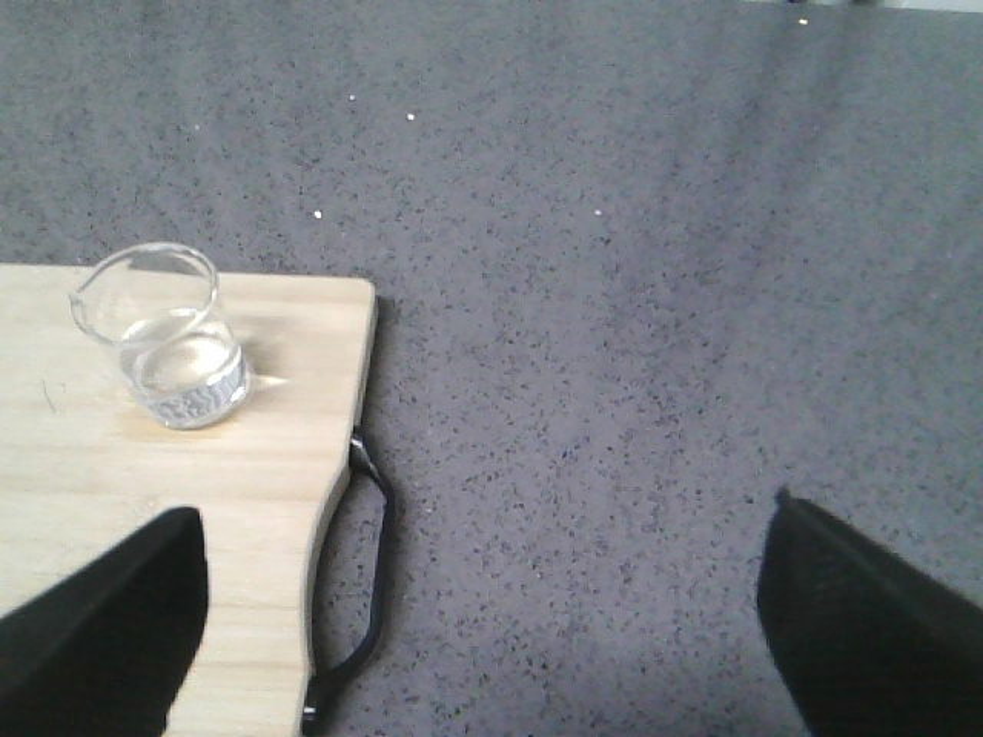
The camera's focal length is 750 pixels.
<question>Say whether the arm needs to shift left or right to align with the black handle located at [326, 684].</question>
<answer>Left</answer>
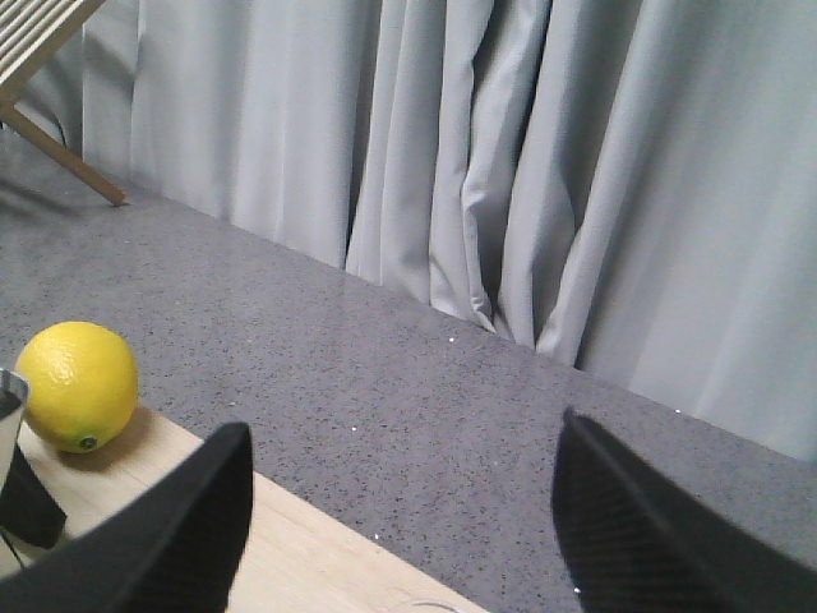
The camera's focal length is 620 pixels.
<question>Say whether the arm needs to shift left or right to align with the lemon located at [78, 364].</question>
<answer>Left</answer>
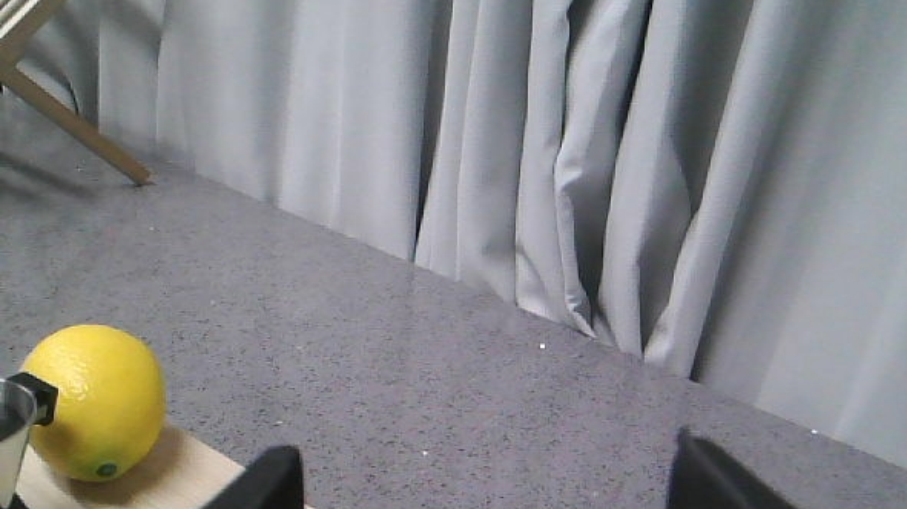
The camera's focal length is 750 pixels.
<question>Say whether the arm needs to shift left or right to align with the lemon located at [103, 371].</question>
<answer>Left</answer>
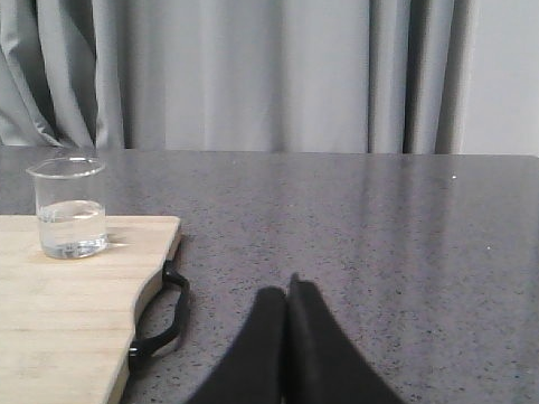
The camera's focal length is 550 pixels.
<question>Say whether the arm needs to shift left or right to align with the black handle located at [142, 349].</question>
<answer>Left</answer>
